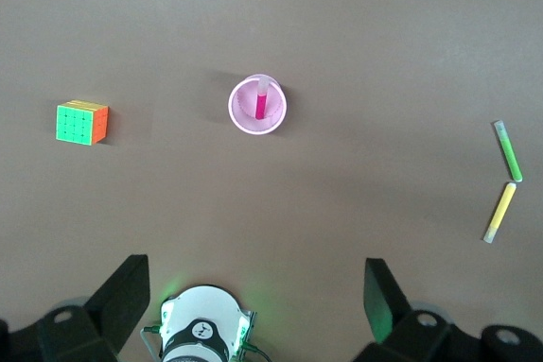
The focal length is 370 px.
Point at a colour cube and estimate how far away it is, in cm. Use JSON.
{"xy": [80, 118], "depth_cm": 60.9}
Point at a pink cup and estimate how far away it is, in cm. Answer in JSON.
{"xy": [242, 99], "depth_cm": 65.5}
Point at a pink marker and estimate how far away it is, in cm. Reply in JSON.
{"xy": [263, 80], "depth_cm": 56.8}
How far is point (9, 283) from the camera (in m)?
0.755
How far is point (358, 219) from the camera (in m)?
0.736
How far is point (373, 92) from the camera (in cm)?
67.0
